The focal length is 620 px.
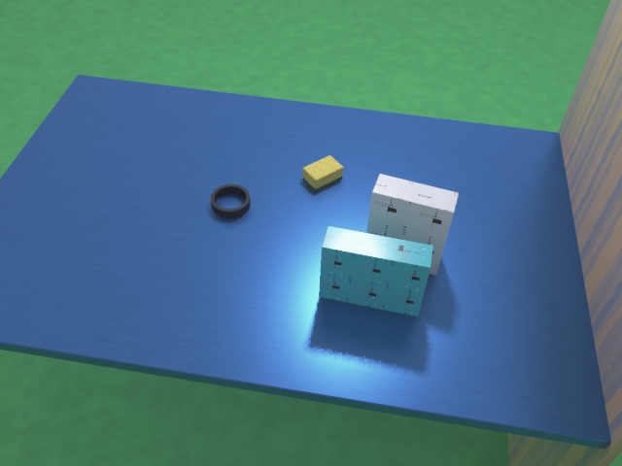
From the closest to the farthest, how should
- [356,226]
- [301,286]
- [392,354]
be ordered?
[392,354], [301,286], [356,226]

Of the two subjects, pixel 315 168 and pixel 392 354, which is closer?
pixel 392 354

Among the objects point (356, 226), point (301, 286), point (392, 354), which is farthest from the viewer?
point (356, 226)

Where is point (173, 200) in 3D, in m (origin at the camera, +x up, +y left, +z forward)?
(0.078, 0.330, 1.492)

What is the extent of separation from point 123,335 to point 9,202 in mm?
502

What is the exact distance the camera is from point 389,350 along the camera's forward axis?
4.019 ft

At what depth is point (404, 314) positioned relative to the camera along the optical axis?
4.215 ft

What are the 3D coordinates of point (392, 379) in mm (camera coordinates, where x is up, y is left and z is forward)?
(-278, -154, 1183)

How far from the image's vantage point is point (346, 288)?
49.92 inches

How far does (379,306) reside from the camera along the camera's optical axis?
1.285 meters

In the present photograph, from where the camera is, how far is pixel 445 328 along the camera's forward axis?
4.148 ft

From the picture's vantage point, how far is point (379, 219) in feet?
4.245

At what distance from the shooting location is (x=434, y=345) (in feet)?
4.059

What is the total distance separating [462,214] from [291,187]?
41.8cm

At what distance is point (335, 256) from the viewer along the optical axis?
120.3 cm

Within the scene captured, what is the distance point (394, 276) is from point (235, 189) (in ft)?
1.610

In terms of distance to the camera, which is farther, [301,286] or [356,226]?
[356,226]

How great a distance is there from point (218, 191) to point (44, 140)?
519 millimetres

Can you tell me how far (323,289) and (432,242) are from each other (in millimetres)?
248

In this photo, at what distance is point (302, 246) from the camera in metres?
1.405

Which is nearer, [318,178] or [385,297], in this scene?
[385,297]

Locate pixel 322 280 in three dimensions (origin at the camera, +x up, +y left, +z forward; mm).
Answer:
(-96, -23, 1265)

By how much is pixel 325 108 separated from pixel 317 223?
1.480 ft
